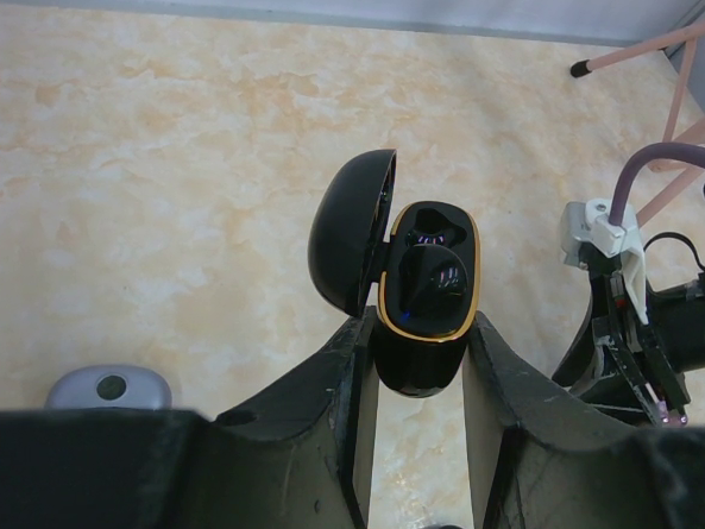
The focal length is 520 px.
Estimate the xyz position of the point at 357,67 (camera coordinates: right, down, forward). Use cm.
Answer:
(0.6, -20.2, 52.5)

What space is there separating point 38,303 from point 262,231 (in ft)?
0.493

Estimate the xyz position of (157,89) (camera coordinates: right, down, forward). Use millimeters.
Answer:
(-158, -144, 440)

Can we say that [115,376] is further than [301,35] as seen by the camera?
No

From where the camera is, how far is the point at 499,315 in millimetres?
445

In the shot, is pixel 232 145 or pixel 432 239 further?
pixel 232 145

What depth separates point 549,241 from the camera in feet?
1.653

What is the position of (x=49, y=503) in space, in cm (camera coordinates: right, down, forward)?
(-1.8, 1.5, 3.4)

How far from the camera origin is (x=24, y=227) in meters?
0.362

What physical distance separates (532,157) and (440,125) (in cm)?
11.4

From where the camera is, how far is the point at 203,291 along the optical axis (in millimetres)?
378

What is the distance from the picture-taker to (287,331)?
0.383 metres

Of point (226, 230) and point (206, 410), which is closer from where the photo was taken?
point (206, 410)

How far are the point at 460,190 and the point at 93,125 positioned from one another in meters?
0.313

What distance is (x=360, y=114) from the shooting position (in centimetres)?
49.8

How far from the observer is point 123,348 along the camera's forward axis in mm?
346

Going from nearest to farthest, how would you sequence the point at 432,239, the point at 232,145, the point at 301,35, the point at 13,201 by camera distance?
the point at 432,239, the point at 13,201, the point at 232,145, the point at 301,35

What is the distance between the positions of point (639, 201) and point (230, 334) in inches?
19.38

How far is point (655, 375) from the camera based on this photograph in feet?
1.011

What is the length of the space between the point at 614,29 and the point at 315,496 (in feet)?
2.910

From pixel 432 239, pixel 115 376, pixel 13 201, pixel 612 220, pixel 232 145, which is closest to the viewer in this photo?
pixel 432 239

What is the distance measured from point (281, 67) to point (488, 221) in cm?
24.6

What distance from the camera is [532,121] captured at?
58.0 centimetres
